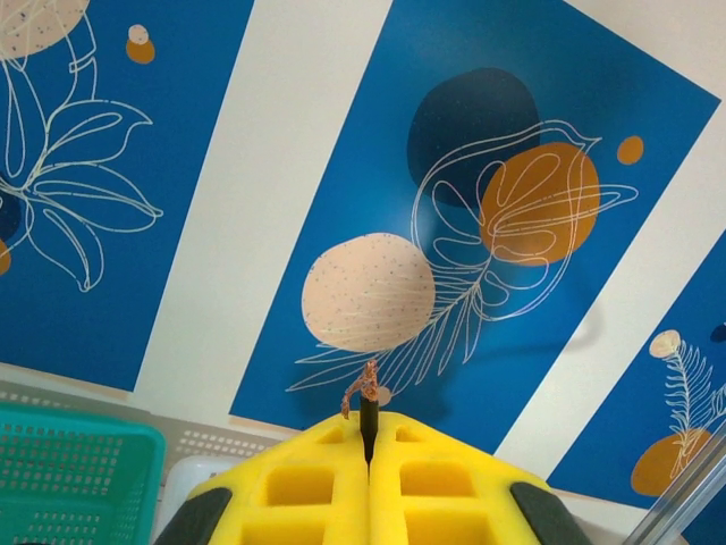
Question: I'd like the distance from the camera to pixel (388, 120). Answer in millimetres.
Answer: 487 mm

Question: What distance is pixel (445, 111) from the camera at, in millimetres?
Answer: 493 mm

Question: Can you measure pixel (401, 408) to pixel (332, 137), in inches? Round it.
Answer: 15 in

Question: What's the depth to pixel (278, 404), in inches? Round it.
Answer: 24 in

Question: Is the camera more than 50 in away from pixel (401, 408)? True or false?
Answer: false

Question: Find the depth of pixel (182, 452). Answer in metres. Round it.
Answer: 0.62 m

